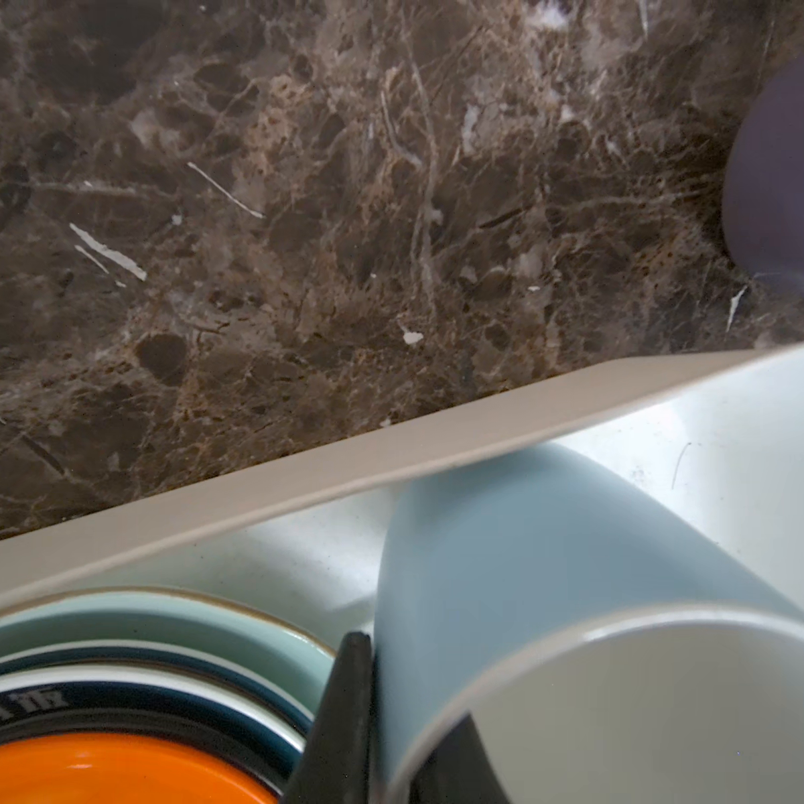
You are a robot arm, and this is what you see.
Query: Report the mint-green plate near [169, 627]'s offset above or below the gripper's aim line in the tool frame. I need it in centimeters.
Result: 3.1 cm down
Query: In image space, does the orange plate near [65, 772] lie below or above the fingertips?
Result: Below
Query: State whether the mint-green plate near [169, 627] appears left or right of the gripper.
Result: Left
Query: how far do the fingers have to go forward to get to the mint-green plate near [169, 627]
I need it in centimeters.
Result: 3.3 cm
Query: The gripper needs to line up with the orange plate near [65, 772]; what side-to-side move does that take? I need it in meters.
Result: 0.082 m to the left
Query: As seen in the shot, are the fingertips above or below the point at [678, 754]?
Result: Above
